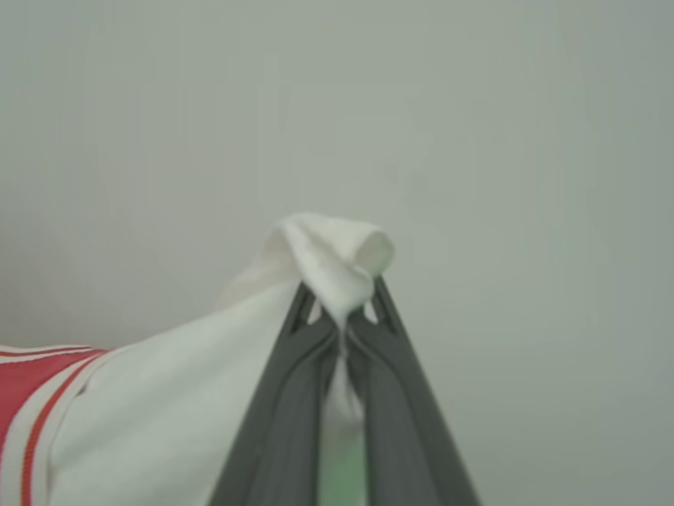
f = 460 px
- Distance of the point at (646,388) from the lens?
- Roughly 0.356 m.
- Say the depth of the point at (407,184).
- The camera is 0.336 m from the point at (407,184).
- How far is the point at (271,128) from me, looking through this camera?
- About 0.329 m from the camera.
